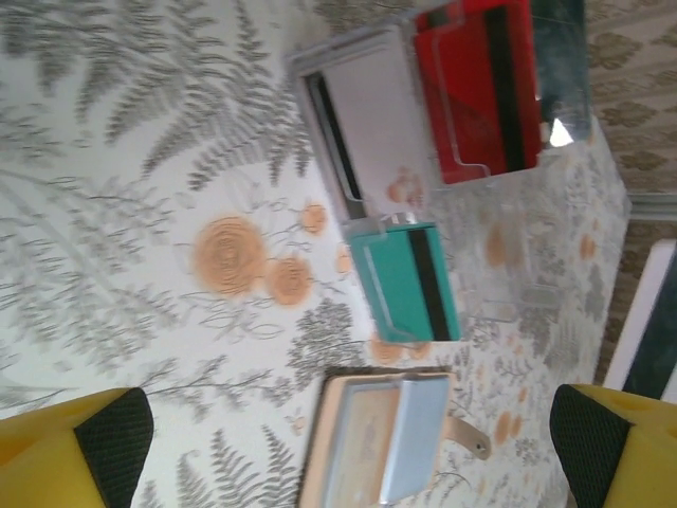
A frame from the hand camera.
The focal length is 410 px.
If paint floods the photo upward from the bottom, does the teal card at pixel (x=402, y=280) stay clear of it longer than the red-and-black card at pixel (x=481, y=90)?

no

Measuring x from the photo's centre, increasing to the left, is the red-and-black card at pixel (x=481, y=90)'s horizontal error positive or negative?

negative

